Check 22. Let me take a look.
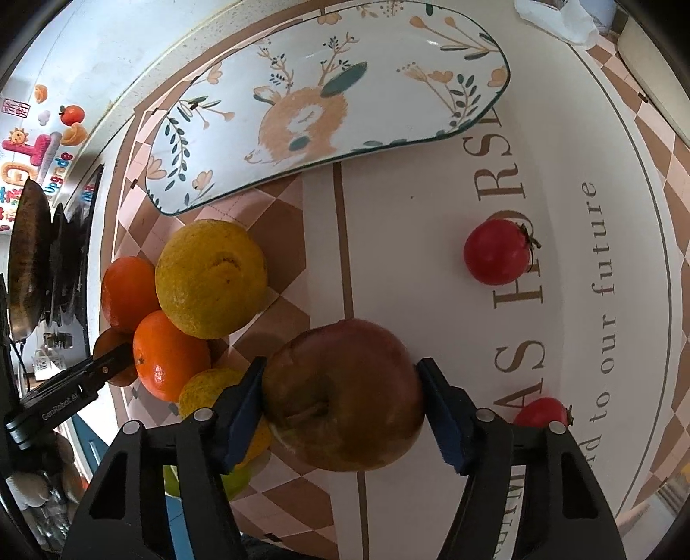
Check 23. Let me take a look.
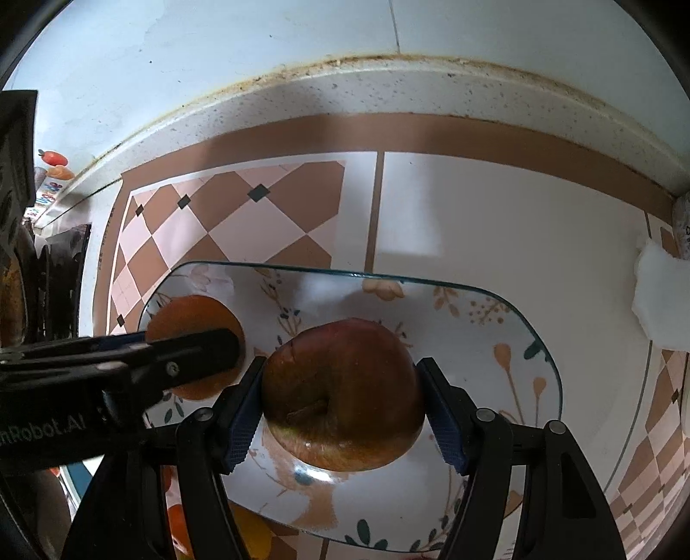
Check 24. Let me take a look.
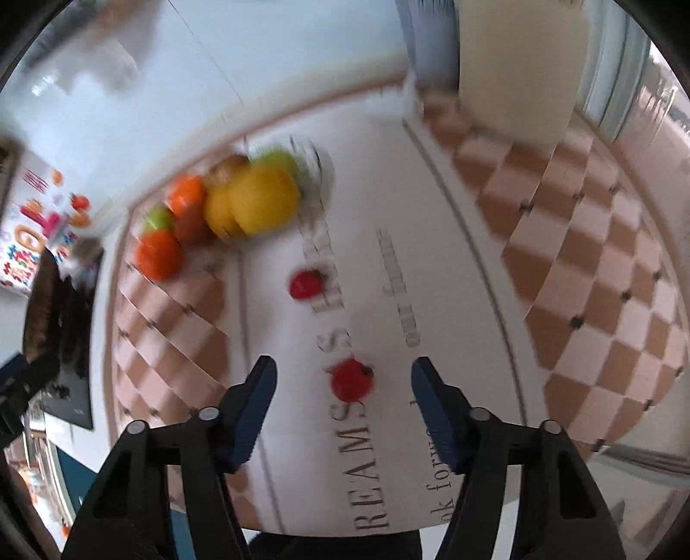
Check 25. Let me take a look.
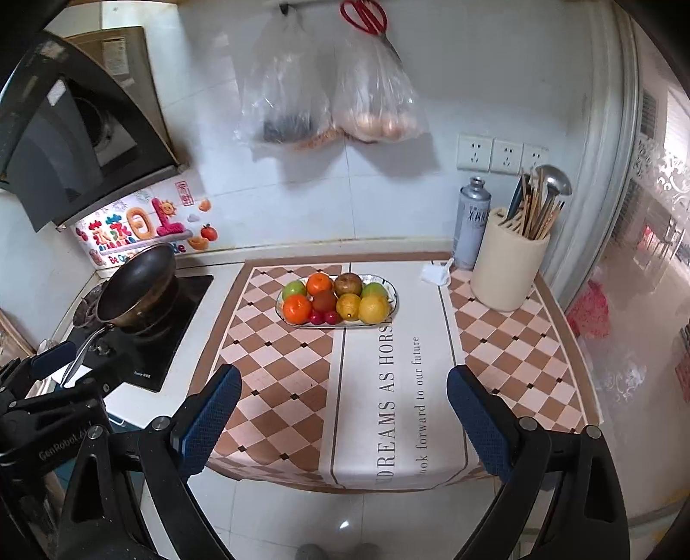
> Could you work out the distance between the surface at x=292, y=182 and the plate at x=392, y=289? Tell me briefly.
About 36.2 cm.
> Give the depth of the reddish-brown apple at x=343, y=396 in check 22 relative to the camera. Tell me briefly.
About 8.2 cm.
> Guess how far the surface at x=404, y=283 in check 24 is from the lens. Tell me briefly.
Approximately 21.8 cm.
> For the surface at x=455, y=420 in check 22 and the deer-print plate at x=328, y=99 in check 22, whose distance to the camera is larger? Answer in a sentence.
The deer-print plate at x=328, y=99 in check 22 is deeper.
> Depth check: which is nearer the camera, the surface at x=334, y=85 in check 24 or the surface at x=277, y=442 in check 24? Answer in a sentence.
The surface at x=277, y=442 in check 24 is closer.
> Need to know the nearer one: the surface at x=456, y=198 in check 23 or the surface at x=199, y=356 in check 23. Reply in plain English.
The surface at x=199, y=356 in check 23, by the look of it.
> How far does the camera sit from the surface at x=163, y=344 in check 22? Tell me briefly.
Maybe 12.9 cm.
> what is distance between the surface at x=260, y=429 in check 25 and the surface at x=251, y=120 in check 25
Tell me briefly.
Roughly 56.3 cm.
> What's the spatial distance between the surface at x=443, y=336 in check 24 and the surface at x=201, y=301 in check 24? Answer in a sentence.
The distance is about 25.4 cm.
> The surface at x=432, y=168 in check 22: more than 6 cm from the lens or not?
yes
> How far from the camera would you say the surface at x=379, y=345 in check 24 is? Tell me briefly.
Close to 20.8 cm.
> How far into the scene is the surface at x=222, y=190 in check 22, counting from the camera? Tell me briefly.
Depth: 14.0 cm.
